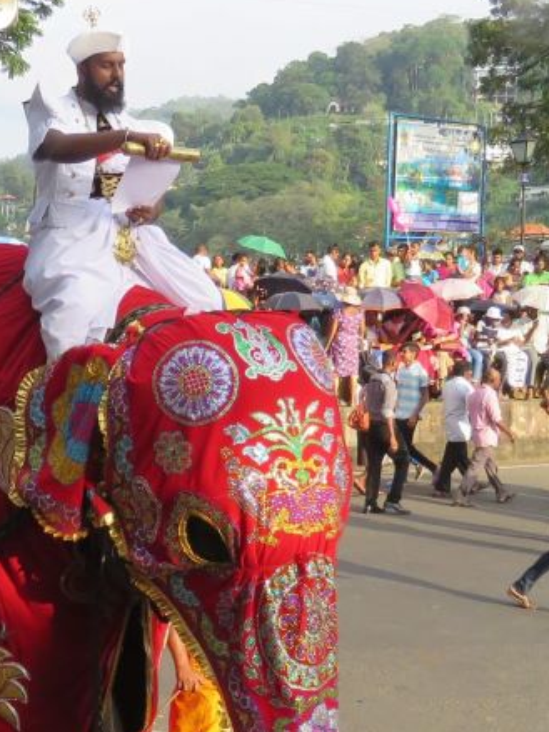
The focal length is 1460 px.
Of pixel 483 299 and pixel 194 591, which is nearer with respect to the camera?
pixel 194 591

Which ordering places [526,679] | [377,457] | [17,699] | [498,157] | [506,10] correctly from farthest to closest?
[498,157], [506,10], [377,457], [526,679], [17,699]

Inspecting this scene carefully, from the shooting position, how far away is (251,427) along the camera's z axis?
366 centimetres

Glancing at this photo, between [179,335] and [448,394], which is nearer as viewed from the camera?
[179,335]

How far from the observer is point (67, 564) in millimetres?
4459

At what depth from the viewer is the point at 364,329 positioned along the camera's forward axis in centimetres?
1952

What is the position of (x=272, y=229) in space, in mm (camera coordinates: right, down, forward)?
(-86, -7292, 79006)

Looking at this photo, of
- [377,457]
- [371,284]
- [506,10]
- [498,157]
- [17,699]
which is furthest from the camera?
[498,157]

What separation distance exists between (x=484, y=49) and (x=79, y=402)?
90.6 ft

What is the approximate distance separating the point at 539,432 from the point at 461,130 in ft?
44.1

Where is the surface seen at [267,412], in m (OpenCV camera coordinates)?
(-0.02, 0.12, 3.69)

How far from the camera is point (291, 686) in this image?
348 cm

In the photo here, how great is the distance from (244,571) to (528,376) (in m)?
17.4

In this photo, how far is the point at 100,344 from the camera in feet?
13.9

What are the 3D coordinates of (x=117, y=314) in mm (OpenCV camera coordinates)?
(-487, -159, 4561)

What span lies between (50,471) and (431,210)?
2856 cm

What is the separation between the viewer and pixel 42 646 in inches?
177

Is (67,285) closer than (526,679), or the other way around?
(67,285)

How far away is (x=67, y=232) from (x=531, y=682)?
182 inches

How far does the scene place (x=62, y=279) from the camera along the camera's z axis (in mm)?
4536

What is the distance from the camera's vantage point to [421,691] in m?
7.88

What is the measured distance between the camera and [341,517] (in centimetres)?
371

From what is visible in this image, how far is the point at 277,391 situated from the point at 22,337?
4.31 feet
